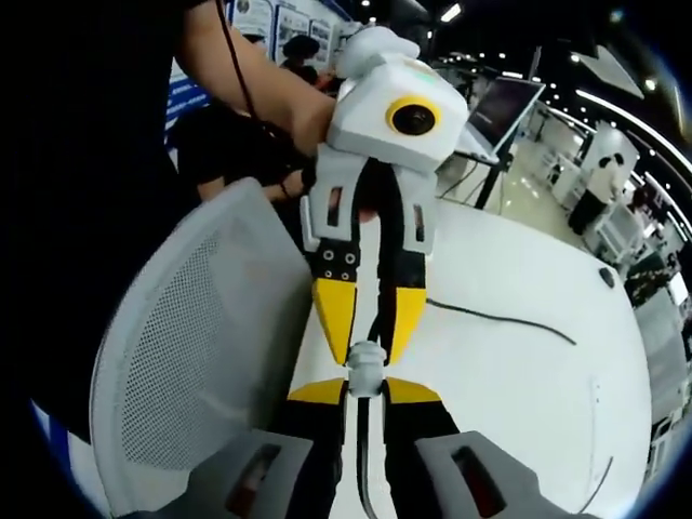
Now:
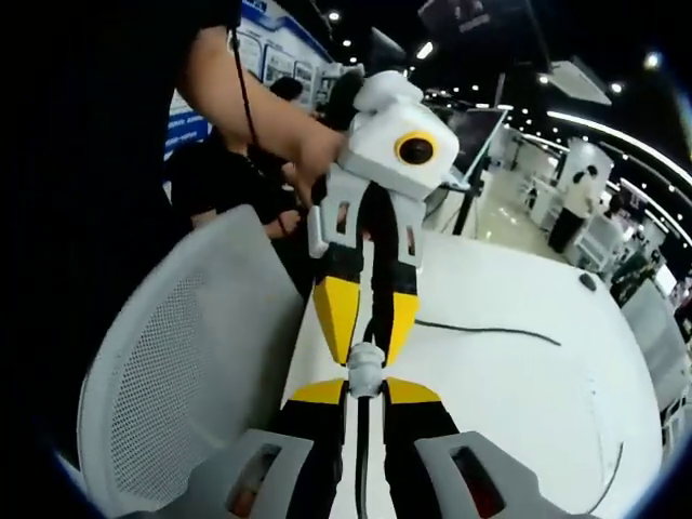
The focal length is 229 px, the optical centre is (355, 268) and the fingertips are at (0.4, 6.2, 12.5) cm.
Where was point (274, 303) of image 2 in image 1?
[284, 278]
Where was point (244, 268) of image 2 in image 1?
[251, 246]
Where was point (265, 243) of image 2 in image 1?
[273, 219]
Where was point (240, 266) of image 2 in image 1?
[247, 244]
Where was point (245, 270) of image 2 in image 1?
[252, 248]
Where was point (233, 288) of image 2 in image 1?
[241, 265]
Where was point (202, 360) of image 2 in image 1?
[213, 337]
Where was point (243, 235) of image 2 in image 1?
[248, 213]
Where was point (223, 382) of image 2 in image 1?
[234, 359]
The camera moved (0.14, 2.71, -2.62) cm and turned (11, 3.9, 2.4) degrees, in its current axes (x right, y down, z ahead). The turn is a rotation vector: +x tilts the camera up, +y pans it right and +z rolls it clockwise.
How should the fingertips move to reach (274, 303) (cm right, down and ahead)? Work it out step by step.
Same point in image 1: (284, 278)
Lens distortion: small
With the camera's turn undone = (284, 278) rotated by (-11, -3.9, -2.4) degrees = (266, 327)
Parallax in y = 327 - 303 = 24 px
Pixels from centre = 327 - 268 = 59 px
Depth = (focal length · move down - pixels from centre · move ahead) / parallax = (229 · 2.71 - 59 · (-2.62)) / 24 = (620.59 - (-154.58)) / 24 = 775.17 / 24 = 32.3 cm
Right of the camera ≈ -12.2 cm
Down from the camera ≈ 5.2 cm
From the fingertips = (right, down, depth) - fingertips = (-12.2, 5.2, 32.3) - (0.4, 6.2, 12.5) = (-12.6, -1.0, 19.8) cm
If I closed now, would that point be between the fingertips? no
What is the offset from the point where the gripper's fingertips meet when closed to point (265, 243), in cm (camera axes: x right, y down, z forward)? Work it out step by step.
Same point in image 1: (273, 219)
Lens distortion: too large to triangulate
Depth by eye ≈ 32.0 cm
Right of the camera ≈ -13.4 cm
Down from the camera ≈ -3.6 cm
From the fingertips = (right, down, depth) - fingertips = (-13.4, -3.6, 32.0) - (0.4, 6.2, 12.5) = (-13.8, -9.8, 19.5) cm
If I closed now, would that point be between the fingertips? no
